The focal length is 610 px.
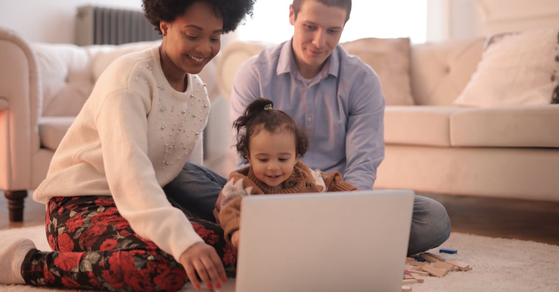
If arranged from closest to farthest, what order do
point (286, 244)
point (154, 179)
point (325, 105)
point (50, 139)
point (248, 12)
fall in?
point (286, 244), point (154, 179), point (248, 12), point (325, 105), point (50, 139)

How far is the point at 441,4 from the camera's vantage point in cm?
408

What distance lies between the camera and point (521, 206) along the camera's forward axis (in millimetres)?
2863

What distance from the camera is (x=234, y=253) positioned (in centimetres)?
145

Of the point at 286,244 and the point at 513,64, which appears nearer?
the point at 286,244

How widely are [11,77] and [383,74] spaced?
1.66 m

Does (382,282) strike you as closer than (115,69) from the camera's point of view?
Yes

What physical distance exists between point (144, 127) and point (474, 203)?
2.04 metres

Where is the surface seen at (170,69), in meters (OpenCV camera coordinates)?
(-0.27, -0.19, 1.49)

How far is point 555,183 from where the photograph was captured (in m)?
2.08

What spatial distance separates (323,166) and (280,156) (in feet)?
1.53

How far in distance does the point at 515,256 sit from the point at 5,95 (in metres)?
1.83

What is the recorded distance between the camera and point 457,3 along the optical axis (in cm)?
405

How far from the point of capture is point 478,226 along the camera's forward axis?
233 centimetres

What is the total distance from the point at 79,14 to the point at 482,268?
4110 millimetres

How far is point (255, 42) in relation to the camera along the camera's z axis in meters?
3.01

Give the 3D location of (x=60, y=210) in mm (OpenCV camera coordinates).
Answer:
(-520, 154, 1457)

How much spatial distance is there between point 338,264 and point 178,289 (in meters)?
0.41

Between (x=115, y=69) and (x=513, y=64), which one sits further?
(x=513, y=64)

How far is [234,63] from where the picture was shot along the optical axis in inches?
118

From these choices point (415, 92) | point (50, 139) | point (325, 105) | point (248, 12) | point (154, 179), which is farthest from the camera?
point (415, 92)

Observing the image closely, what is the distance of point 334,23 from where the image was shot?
175 centimetres

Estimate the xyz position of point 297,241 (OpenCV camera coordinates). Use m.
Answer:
(0.03, 0.16, 1.04)
